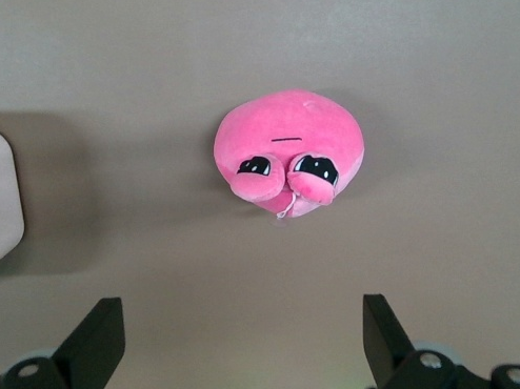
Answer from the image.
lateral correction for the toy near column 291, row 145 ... right
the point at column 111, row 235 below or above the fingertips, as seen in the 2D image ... above
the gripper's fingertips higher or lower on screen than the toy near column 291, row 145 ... lower
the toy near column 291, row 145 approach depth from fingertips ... 30 cm
